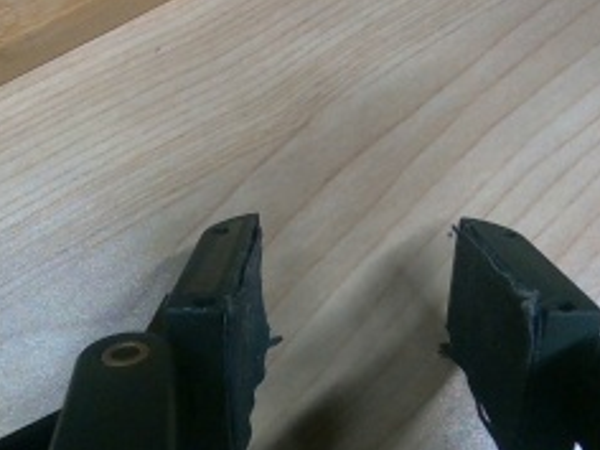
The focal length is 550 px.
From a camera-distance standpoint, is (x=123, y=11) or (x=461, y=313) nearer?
(x=461, y=313)

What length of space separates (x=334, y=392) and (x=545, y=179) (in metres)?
0.068

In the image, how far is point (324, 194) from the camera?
0.402ft

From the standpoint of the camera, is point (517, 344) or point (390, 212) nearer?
point (517, 344)

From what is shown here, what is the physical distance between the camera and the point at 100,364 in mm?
68

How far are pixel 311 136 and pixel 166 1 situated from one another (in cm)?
5.2

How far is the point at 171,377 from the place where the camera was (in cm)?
6.5

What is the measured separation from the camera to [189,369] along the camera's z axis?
0.073 meters

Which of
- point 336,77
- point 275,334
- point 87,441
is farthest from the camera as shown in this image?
point 336,77

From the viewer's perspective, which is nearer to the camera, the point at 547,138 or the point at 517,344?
the point at 517,344

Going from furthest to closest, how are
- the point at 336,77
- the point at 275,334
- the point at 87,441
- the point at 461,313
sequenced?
the point at 336,77, the point at 275,334, the point at 461,313, the point at 87,441

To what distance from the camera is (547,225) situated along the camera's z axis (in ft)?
0.397

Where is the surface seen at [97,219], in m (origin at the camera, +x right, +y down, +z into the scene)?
(-0.043, -0.001, 0.119)

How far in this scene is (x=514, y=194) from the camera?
12.4cm

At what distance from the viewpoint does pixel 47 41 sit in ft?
0.419

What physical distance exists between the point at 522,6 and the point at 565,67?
0.021 m

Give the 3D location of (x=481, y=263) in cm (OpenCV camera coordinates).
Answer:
(2.7, 0.6, 8.2)

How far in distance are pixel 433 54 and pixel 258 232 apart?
73 millimetres

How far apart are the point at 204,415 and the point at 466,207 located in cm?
7.5

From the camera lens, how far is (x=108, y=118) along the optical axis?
0.128 m

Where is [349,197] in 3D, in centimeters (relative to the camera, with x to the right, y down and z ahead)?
(1.1, -0.6, 12.2)

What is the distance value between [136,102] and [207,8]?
32 millimetres

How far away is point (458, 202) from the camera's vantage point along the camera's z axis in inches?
4.83
